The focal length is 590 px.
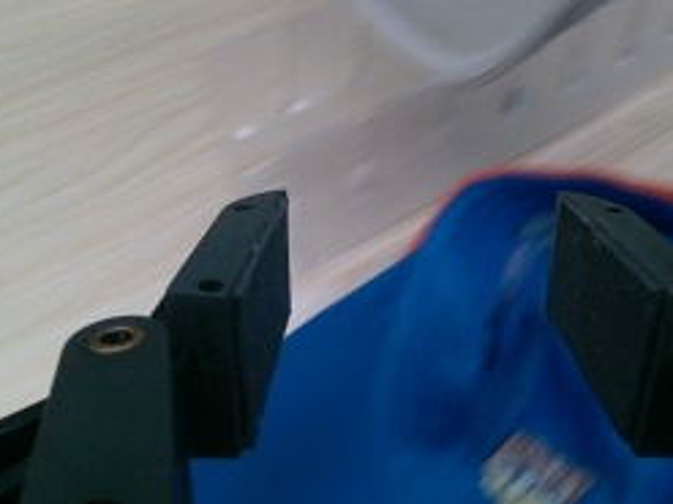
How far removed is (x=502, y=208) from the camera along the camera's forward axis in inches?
8.16

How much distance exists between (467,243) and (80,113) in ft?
0.727

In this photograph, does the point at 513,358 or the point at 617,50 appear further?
the point at 617,50

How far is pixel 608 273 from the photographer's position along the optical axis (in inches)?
3.33

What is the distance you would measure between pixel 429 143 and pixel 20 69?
0.246 metres

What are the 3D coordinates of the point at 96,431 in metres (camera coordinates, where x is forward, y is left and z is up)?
(0.059, 0.023, -0.017)

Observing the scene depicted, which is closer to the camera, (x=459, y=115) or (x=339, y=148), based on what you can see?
(x=339, y=148)

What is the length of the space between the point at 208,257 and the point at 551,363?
0.149 metres

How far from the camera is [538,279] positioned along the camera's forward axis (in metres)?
0.201

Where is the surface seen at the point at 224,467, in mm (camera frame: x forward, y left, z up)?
(160, 29, -57)

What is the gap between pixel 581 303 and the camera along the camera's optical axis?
94 millimetres

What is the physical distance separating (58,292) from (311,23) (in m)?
0.151

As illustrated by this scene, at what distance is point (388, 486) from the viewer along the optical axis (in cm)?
17.6

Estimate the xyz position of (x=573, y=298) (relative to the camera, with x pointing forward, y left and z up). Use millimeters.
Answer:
(97, -40, -8)

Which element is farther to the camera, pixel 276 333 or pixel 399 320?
pixel 399 320

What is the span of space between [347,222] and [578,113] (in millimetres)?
138

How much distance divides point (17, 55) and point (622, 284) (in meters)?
0.366

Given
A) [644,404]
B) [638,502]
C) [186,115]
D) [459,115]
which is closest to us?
[644,404]

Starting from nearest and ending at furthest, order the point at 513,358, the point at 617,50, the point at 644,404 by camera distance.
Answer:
1. the point at 644,404
2. the point at 513,358
3. the point at 617,50

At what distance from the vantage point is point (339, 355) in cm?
17.6

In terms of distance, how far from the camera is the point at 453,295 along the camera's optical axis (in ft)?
0.595

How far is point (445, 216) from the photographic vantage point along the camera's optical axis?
19.4 centimetres

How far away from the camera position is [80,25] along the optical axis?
36.7 cm
